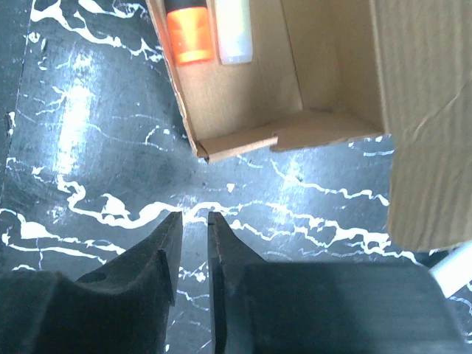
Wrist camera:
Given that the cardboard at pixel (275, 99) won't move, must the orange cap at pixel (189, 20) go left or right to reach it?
Right.

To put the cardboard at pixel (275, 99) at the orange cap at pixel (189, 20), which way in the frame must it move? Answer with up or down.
Up.

